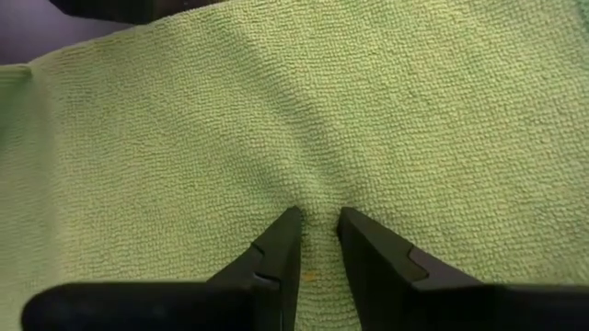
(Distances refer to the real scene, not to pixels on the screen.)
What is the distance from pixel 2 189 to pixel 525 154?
22.5 centimetres

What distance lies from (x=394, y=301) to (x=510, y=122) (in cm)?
8.6

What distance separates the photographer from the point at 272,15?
0.427 feet

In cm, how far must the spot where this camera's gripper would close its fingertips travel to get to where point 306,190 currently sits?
1.2

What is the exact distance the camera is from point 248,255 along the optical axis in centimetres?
6.8

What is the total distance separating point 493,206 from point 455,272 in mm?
53

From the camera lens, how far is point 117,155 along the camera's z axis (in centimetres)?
13.1

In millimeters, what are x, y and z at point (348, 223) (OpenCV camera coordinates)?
(17, 18, 94)

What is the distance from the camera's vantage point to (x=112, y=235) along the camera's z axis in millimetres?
124

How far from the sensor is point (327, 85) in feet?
0.389

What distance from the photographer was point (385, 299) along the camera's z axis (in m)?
0.068

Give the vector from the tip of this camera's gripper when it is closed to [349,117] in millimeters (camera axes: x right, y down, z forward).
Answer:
(10, -38, 5)

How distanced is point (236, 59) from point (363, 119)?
0.061 m

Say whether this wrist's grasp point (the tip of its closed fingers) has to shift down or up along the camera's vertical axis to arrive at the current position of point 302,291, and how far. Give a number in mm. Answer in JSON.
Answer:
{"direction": "down", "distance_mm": 25}

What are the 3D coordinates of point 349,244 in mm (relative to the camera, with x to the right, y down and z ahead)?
(17, 24, 93)

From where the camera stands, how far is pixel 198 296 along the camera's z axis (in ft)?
0.113

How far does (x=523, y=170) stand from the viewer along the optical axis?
0.103 metres

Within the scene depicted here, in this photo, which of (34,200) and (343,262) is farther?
(34,200)

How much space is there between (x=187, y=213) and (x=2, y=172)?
10.2 cm

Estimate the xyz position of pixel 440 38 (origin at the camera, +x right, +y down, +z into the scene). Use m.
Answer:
(0.058, -0.051, 0.118)

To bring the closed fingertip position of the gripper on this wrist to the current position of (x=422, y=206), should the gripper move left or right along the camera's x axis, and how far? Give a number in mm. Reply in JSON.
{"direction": "right", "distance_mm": 34}

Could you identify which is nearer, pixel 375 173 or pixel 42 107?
pixel 375 173

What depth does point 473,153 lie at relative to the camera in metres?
0.107

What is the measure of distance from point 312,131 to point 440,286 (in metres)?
0.073

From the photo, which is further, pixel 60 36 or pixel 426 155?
pixel 60 36
